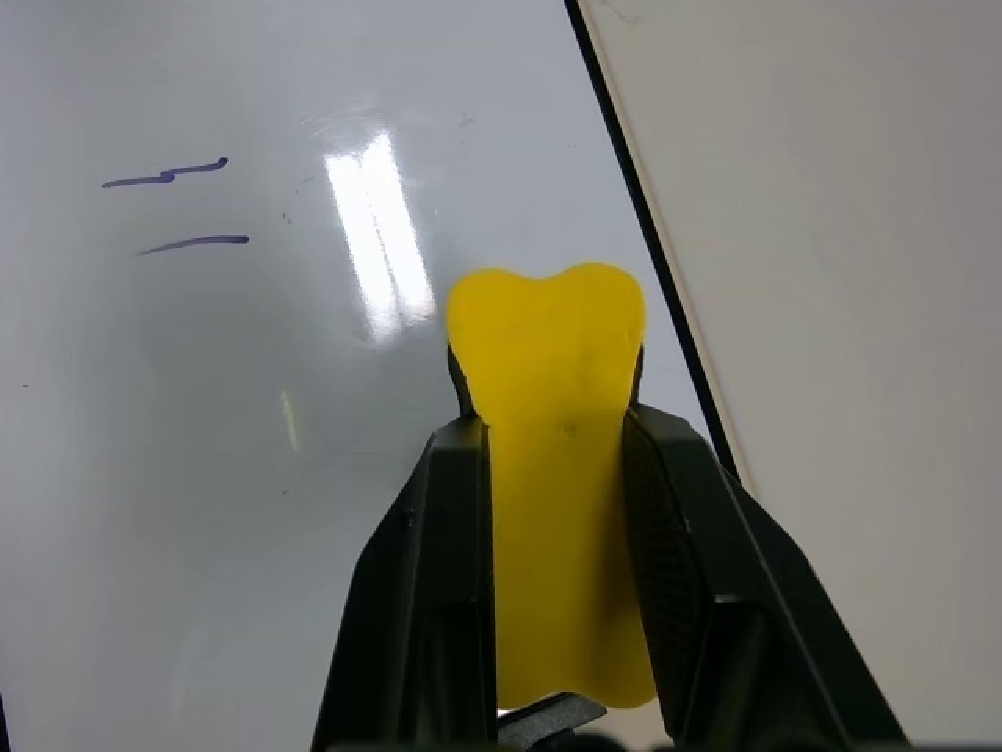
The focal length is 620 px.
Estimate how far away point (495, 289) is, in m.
0.10
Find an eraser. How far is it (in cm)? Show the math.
Position in the image: (553, 408)
Endpoints: (545, 277), (554, 693)
Size in pixels = √((554 - 545)² + (693 - 277)²) = 416 px
Actual size ≈ 6.4 cm
Distance = focal length × actual size / size in pixels = 620 × 6.4 / 416 = 9.5 cm
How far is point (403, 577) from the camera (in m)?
0.06
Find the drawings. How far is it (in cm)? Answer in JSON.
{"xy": [199, 242], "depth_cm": 17.4}
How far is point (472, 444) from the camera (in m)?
0.08
